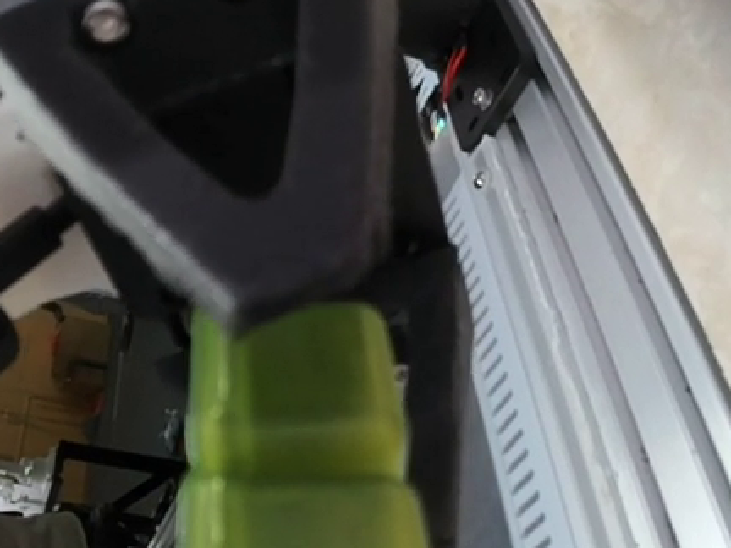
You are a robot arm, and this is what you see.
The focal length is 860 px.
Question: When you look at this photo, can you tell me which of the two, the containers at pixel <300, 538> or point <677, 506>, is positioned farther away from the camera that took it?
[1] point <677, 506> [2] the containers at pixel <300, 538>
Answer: 1

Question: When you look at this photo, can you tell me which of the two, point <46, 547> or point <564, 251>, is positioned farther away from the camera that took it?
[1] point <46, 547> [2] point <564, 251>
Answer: 1

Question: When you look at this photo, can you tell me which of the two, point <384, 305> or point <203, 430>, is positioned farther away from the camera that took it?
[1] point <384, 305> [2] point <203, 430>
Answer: 1

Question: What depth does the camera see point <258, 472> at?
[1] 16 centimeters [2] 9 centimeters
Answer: 2

